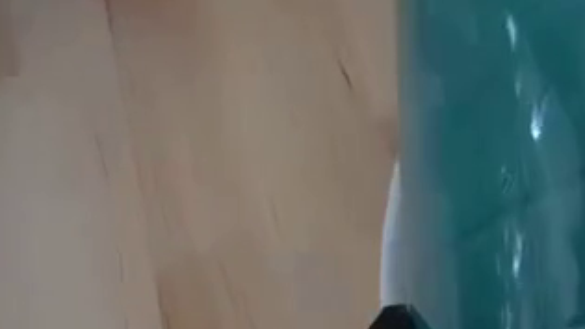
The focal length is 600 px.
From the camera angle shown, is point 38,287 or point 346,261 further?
point 38,287

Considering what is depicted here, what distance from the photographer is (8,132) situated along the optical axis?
27.1 cm

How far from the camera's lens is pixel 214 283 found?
0.206 m

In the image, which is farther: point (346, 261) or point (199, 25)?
point (199, 25)

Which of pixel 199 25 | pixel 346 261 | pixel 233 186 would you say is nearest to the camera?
pixel 346 261

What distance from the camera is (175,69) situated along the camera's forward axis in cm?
23.6

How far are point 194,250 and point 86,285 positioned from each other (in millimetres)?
48

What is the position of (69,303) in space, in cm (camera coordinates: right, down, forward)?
(-8.2, 5.3, 23.4)

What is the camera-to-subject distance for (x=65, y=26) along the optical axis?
26.9 cm

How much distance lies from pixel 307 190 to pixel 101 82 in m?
0.103

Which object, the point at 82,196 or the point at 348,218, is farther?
the point at 82,196

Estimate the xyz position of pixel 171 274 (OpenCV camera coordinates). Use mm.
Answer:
(-41, 39, 215)

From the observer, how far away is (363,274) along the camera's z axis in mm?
182

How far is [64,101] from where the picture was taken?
0.852ft

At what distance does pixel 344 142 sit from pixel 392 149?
0.017 metres

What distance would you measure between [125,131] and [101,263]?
0.164 ft

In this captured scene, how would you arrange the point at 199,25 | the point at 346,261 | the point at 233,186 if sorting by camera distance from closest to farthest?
the point at 346,261 < the point at 233,186 < the point at 199,25

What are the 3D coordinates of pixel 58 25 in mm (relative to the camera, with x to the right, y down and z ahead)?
(-94, -56, 272)

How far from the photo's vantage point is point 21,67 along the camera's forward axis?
0.276 m

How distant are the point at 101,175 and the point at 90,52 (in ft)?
0.170

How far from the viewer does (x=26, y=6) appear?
0.929 feet

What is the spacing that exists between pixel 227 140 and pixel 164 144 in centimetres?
2.7

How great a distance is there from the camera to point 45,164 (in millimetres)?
257
